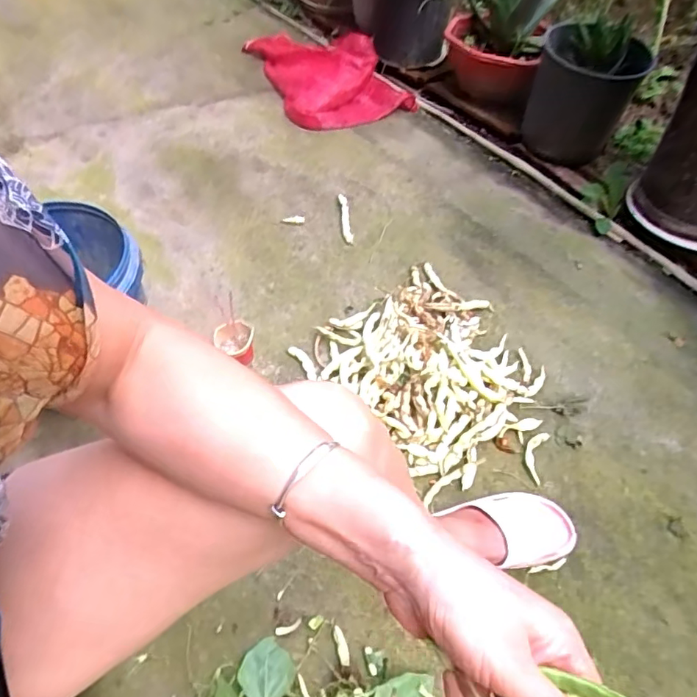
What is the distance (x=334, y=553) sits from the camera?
29.9 centimetres

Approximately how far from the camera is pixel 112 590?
0.360m

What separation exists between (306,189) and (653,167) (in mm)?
785

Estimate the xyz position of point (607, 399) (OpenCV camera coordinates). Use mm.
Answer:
(457, 90, 933)

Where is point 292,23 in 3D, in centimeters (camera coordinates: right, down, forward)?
(-18.9, -110.9, 180.4)

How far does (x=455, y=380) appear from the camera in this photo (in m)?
0.859

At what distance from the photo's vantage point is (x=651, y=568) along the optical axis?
2.485 feet

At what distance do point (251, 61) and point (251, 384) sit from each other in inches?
61.51

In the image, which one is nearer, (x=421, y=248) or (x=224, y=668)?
(x=224, y=668)

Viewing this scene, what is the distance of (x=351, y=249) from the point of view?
3.862 ft

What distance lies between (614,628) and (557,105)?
1.120 m

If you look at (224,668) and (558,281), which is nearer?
(224,668)

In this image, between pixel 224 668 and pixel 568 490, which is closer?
pixel 224 668

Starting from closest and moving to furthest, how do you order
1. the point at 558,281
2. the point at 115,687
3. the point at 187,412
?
the point at 187,412, the point at 115,687, the point at 558,281

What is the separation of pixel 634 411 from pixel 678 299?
1.130 feet

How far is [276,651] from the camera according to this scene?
687 millimetres

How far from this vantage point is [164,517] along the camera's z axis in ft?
1.137

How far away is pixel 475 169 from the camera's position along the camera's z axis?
1.386 m

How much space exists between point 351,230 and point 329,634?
806mm

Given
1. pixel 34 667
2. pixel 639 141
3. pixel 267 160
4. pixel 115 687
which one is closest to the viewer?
pixel 34 667

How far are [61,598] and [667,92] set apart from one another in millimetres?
2256

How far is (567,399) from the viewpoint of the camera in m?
0.922

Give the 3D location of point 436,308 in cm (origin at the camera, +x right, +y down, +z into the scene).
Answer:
(17.0, -7.7, 102.3)
